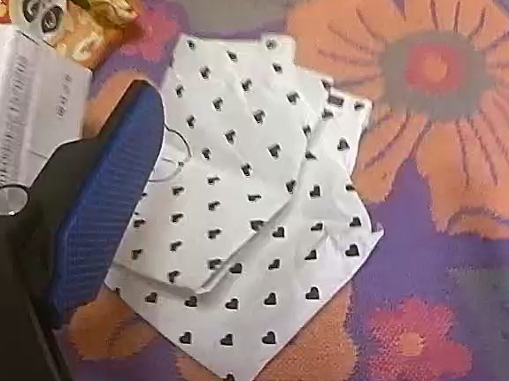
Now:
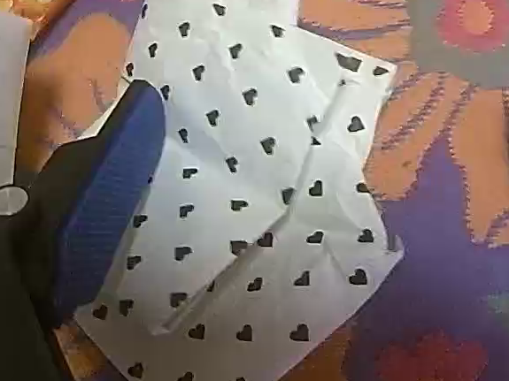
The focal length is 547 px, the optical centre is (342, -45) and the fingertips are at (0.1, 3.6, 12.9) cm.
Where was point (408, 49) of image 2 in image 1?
[381, 94]
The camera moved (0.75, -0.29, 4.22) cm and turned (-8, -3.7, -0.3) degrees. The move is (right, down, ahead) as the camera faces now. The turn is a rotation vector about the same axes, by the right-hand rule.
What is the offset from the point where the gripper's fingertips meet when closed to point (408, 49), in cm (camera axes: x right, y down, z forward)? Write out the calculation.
Same point in image 1: (381, 94)
Lens distortion: small
Corrected for the turn = (381, 94) rotated by (8, 3.7, 0.3) degrees = (415, 16)
Disparity in y = 16 - 49 = -33 px
Pixels from centre = 16 - (-45) = 61 px
Depth = (focal length * move down - pixels from centre * move ahead) / disparity = (547 * (-0.29) - 61 * 4.22) / (-33) = (-158.63 - 257.42) / (-33) = -416.05 / (-33) = 12.6 cm
Right of the camera = (x - centre x) * depth / focal length = (408 - 342) * 12.6 / 547 = 1.5 cm
Down from the camera = (y - centre y) * depth / focal length = (49 - (-45)) * 12.6 / 547 = 2.2 cm
From the fingertips = (right, down, depth) - fingertips = (1.5, 2.2, 12.6) - (0.1, 3.6, 12.9) = (1.4, -1.4, -0.3) cm
Would closing now pinch that exact spot? maybe
